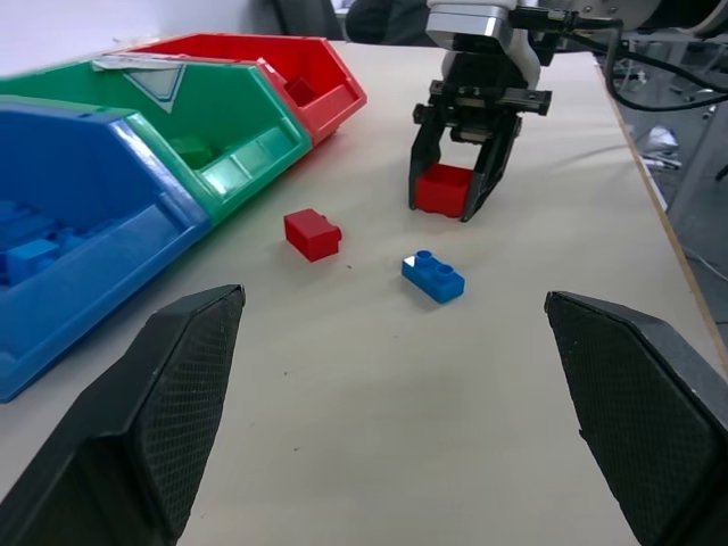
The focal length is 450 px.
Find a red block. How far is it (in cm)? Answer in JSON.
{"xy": [312, 233], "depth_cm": 23.9}
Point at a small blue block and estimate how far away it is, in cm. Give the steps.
Pixel: (430, 275)
Edge pixels: (409, 257), (459, 296)
Span in pixels = sqrt((459 - 409)^2 + (296 - 257)^2) = 63 px
Physical span ≈ 3.3 cm
Depth = focal length * physical span / span in pixels = 450 * 3.3 / 63 = 23.6 cm
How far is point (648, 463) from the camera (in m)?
0.067
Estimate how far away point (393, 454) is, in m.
0.146
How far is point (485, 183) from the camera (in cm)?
26.9
